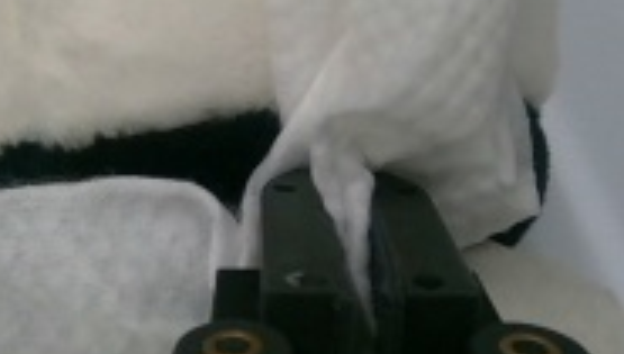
1. The surface at [423, 183] closer than the surface at [291, 335]? True or false?
False.
2. What's the depth of the white wipe located at [392, 25] in this frame in cm?
Looks like 9.7 cm.
3. does the camera sit more than 4 cm from the surface at [352, 129]
True or false?
True.
4. From the camera, how far is the surface at [386, 281] in cm?
That's 8.3 cm.
5. From where this photo was taken, how far away is the surface at [298, 123] in cm?
Its depth is about 10.5 cm.
6. the depth at the surface at [1, 308] in cm?
Its depth is about 13.2 cm.
7. What is the depth value of the surface at [271, 207] in cm?
The surface at [271, 207] sits about 9.4 cm away.
8. How far is the surface at [352, 129] located from the white wipe located at [392, 25] in cm?
~1.6 cm
